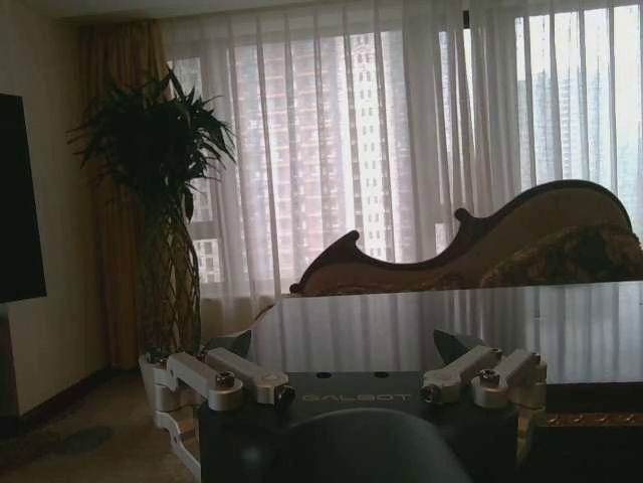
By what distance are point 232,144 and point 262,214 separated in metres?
0.490

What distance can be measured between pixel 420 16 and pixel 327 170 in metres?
1.140

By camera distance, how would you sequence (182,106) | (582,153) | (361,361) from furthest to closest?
(582,153), (182,106), (361,361)

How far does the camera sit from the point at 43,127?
222.2cm

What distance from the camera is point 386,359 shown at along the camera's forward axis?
0.417 metres

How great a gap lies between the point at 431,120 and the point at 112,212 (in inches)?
84.62

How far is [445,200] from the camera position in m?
2.570

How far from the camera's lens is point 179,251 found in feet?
6.576

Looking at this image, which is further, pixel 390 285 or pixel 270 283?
pixel 270 283

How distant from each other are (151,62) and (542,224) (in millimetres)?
2474

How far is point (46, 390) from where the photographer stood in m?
2.169

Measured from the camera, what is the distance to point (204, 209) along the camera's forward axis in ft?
8.900

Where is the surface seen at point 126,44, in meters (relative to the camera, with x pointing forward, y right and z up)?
(2.496, -1.251, 1.279)

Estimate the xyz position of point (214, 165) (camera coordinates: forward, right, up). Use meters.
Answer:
(2.659, -0.728, 0.541)

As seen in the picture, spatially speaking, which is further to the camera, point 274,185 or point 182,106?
point 274,185

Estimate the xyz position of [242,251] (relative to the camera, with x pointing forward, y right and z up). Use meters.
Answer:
(2.698, -0.545, -0.034)

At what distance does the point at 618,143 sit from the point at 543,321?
2.619 meters

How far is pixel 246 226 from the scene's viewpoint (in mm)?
2668

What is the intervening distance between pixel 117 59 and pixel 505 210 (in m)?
2.492

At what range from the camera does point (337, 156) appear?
2595 mm

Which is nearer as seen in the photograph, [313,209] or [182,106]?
[182,106]

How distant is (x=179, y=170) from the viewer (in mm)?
1936

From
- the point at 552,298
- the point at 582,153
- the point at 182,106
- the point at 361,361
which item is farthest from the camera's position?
the point at 582,153
